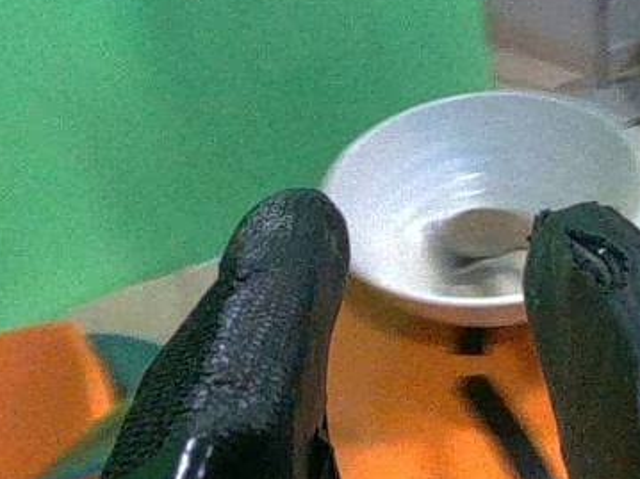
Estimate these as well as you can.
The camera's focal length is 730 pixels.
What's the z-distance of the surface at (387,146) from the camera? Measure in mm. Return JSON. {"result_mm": 402}
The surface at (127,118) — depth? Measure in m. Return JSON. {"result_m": 0.433}
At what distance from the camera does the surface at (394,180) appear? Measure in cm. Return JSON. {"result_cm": 40.1}
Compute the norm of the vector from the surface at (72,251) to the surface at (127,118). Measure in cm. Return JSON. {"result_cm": 9.0}
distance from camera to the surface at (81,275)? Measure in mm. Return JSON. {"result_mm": 464}
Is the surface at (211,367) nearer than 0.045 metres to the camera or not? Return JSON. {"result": false}
